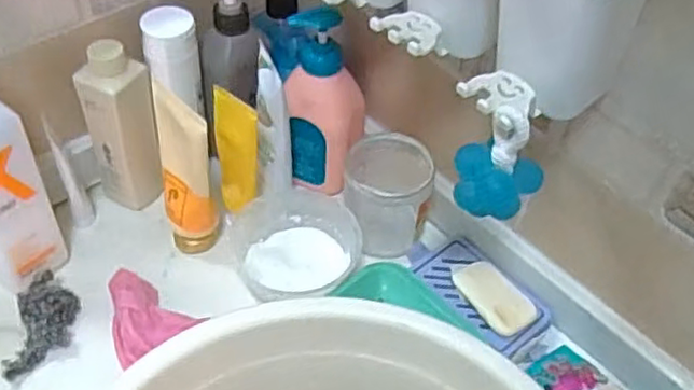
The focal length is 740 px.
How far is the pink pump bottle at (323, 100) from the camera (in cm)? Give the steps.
Edges: (316, 7), (335, 194)
Real size ≈ 17.5 cm
Apparent size = √((335 − 316)² + (194 − 7)²) = 188 px
Distance = focal length × real size ÷ apparent size = 740 × 17.5 ÷ 188 = 68.9 cm
